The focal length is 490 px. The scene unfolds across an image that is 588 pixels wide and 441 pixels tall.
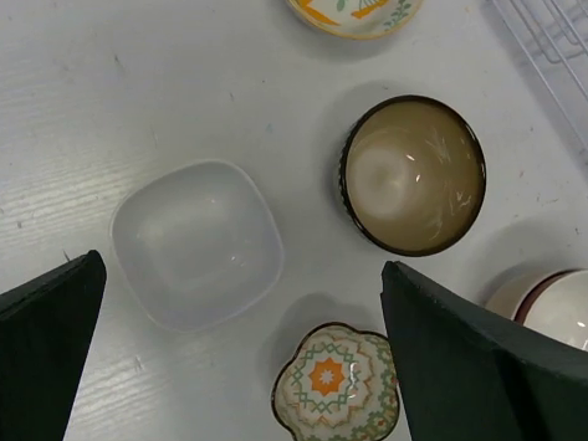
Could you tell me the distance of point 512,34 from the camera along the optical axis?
0.438 meters

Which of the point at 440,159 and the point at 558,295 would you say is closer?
the point at 440,159

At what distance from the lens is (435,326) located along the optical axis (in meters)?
0.107

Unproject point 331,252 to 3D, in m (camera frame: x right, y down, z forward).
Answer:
(0.029, 0.025, 0.387)

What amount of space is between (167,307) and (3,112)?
17.5cm

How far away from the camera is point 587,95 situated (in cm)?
46.1

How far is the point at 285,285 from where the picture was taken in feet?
1.233

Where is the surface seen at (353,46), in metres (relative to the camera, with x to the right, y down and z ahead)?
(0.048, -0.140, 0.392)

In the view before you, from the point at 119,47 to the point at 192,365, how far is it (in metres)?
0.236

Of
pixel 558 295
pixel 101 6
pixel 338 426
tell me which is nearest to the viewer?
pixel 101 6

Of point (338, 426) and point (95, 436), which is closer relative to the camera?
point (95, 436)

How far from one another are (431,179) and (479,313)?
29.6cm

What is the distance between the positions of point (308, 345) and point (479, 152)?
188mm

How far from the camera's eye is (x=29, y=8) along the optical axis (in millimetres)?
317

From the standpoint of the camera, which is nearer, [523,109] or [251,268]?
[251,268]

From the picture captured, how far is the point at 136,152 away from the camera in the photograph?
0.341 meters

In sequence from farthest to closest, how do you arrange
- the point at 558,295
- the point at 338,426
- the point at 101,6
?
the point at 558,295 → the point at 338,426 → the point at 101,6

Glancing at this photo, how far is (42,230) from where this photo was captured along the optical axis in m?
0.322

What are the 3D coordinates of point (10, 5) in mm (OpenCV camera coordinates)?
(-193, -147, 314)

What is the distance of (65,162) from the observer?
32.6 centimetres

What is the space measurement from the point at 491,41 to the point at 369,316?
261 mm

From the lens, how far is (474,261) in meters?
0.426
